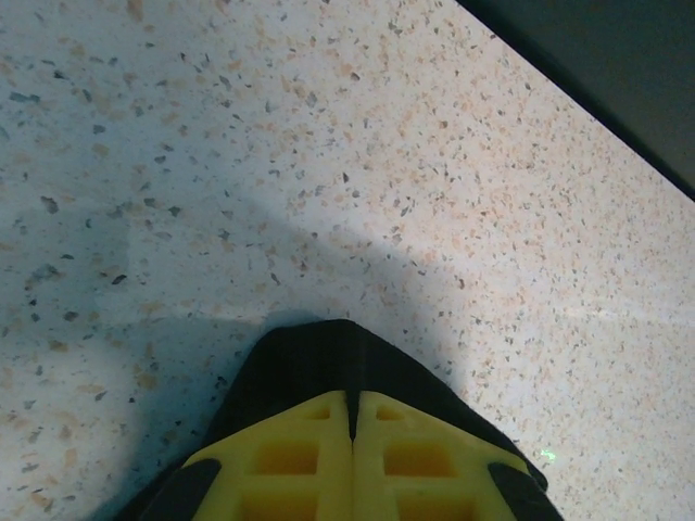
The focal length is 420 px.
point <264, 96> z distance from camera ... 0.119 metres
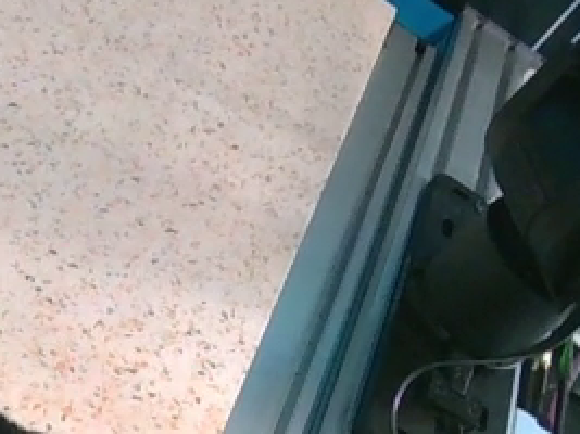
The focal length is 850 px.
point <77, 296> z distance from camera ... 0.336 metres
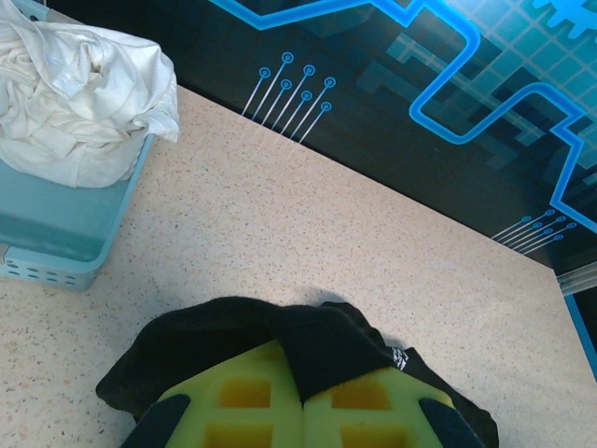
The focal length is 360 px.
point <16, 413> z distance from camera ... 0.289 metres
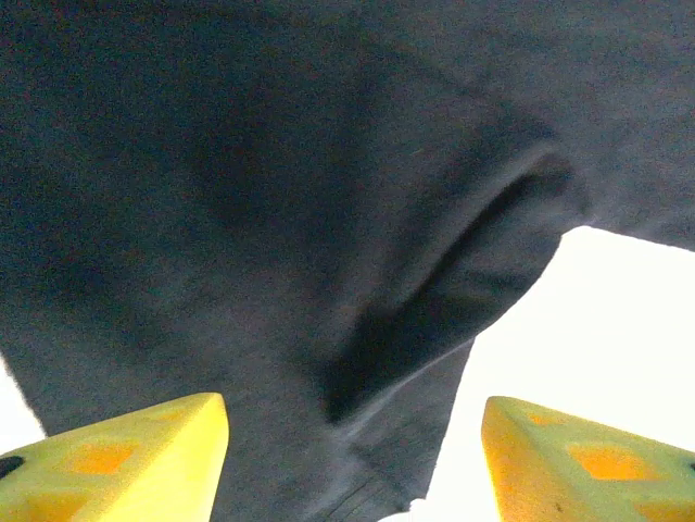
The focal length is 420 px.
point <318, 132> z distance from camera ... 0.135 metres
